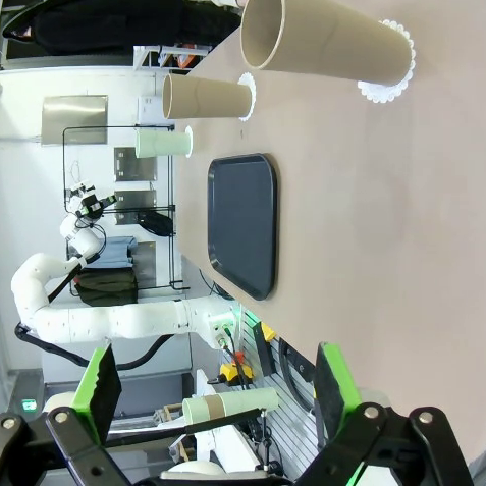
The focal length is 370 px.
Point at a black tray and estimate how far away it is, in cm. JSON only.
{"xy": [241, 205], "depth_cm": 73.0}
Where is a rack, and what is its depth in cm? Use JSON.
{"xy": [176, 284], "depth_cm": 483.4}
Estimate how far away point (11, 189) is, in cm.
392.9
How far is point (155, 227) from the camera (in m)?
4.49
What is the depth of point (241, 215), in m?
0.73
